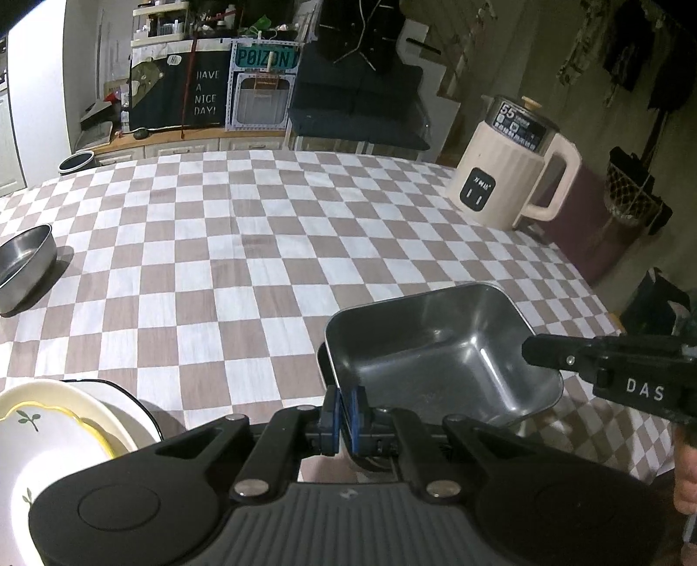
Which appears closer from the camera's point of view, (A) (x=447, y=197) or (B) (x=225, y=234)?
(B) (x=225, y=234)

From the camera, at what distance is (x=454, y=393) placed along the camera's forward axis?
215 mm

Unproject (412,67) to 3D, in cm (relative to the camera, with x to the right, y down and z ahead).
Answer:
(38.7, -150.7, 150.6)

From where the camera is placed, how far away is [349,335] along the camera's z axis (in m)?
0.211

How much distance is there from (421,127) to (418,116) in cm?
9.0

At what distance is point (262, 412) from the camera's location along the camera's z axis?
0.758 ft

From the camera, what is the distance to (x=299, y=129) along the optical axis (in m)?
1.449

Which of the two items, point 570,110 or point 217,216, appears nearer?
point 217,216

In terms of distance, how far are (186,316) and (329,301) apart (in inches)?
5.34

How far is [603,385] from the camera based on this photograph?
171 mm

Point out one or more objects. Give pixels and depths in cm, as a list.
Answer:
- checked counter (261, 244): 34.2 cm

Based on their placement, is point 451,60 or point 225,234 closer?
point 225,234

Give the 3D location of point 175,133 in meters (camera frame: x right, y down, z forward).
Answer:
(-1.028, -1.100, 1.513)

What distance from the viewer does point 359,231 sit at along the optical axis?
39.6cm

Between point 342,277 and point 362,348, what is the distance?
5.29 inches

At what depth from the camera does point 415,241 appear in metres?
0.411

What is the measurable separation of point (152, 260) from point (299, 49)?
5.764 feet

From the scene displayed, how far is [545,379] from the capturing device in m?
0.186
